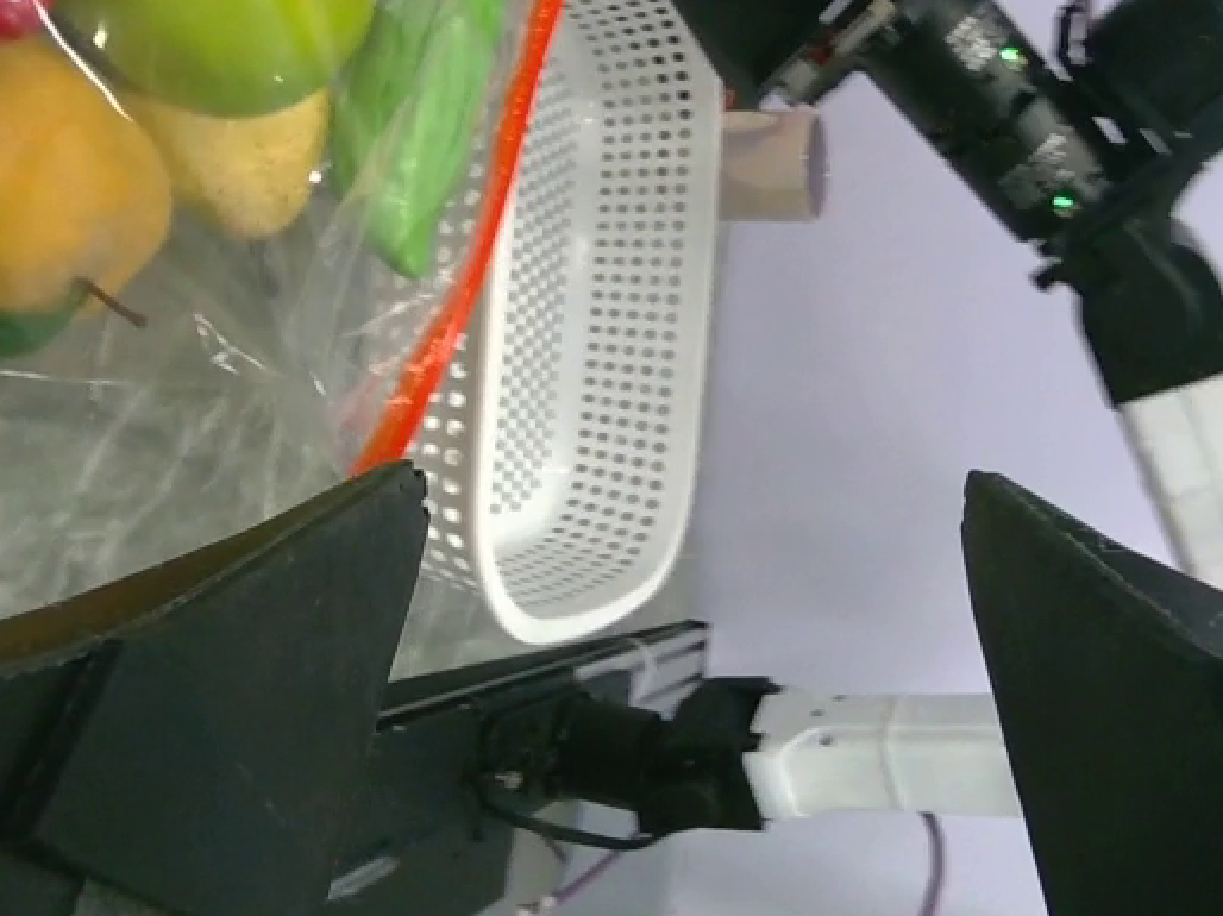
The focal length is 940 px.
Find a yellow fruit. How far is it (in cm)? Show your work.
Location: (70, 179)
Endpoints: (71, 63), (71, 291)
Size in the image = 291 − 63 = 228 px
Physical size ≈ 5.4 cm
Depth = focal length × physical size ÷ size in the image = 940 × 5.4 ÷ 228 = 22.3 cm
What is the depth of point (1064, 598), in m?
0.105
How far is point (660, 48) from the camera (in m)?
0.562
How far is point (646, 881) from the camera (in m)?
0.792
